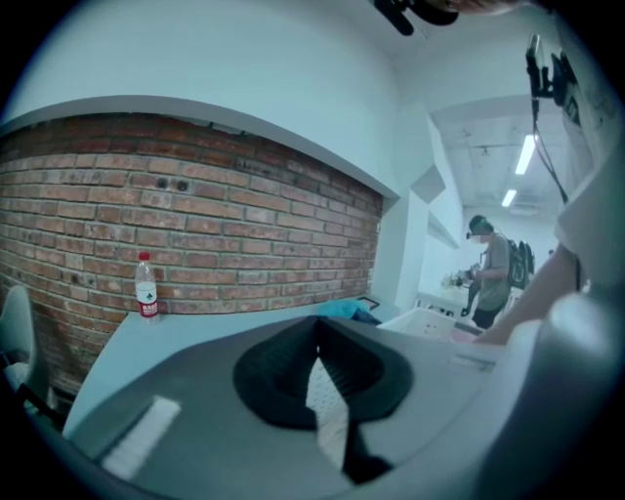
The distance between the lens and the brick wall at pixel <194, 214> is 16 inches.
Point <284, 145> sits 21 inches from the camera.
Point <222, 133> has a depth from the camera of 16 inches.
